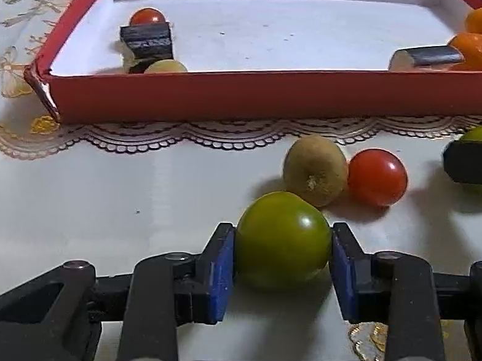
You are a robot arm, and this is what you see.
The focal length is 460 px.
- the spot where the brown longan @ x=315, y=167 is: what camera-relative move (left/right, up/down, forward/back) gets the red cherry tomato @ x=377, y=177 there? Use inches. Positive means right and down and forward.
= [-1.1, -0.2, -0.1]
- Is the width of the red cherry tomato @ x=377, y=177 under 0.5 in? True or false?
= false
